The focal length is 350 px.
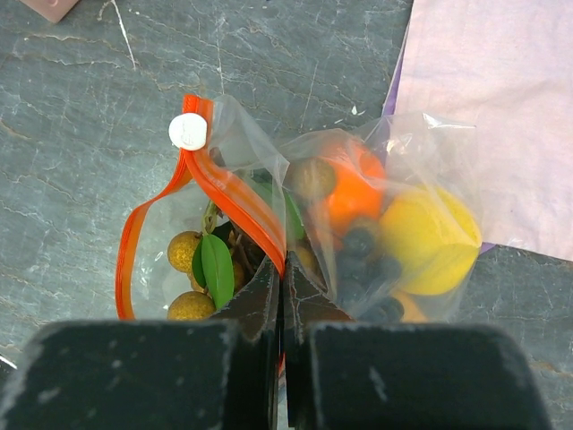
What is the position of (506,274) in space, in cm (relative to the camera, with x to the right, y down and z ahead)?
(20.3, 5.4, 32.0)

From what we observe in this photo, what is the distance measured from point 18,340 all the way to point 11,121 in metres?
0.202

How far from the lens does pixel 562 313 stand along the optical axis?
0.321 meters

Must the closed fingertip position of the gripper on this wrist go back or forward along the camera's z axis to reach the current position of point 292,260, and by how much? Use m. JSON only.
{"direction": "back", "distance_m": 0.019}

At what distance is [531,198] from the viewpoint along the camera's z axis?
30.6cm

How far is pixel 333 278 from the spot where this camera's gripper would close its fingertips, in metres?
0.134

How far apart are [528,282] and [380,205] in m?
0.171

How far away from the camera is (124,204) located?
12.46 inches

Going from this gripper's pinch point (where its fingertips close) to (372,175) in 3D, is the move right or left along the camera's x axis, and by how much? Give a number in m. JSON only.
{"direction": "right", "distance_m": 0.075}

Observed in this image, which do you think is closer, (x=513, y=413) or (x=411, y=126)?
(x=513, y=413)

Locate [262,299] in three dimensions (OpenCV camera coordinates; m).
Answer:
(-0.006, 0.022, 0.093)

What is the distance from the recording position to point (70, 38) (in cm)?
31.1

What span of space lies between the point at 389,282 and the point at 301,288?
197 mm

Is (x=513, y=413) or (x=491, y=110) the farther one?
(x=491, y=110)

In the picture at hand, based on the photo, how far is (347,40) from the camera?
1.022 feet

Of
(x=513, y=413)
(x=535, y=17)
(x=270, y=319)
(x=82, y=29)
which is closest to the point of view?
(x=513, y=413)

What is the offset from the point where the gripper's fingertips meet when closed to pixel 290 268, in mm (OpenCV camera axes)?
(3, 1, -29)

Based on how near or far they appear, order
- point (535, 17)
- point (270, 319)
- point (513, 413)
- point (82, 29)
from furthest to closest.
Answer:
point (82, 29) > point (535, 17) > point (270, 319) > point (513, 413)

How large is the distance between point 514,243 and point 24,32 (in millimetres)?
474

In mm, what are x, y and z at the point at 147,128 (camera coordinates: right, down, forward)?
(-125, -79, 314)

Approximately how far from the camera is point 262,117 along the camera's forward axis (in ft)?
1.029

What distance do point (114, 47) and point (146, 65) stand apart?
3.3 centimetres

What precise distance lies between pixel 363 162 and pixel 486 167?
0.368ft

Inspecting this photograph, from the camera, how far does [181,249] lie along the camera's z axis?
21.9 cm

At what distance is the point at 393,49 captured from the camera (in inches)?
12.28

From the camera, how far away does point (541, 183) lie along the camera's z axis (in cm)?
30.5

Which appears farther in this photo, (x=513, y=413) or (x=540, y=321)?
(x=540, y=321)
